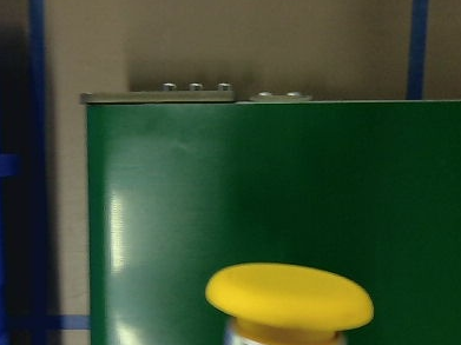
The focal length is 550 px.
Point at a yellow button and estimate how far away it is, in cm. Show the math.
Pixel: (292, 306)
Edges: (207, 294), (371, 317)
Span in the image = √((371 − 207)² + (317 − 294)²) = 166 px
True span ≈ 4.9 cm
Depth = focal length × true span / span in the image = 550 × 4.9 / 166 = 16.2 cm
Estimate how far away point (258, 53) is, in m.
0.34
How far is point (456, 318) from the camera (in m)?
0.29
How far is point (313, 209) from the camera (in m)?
0.29
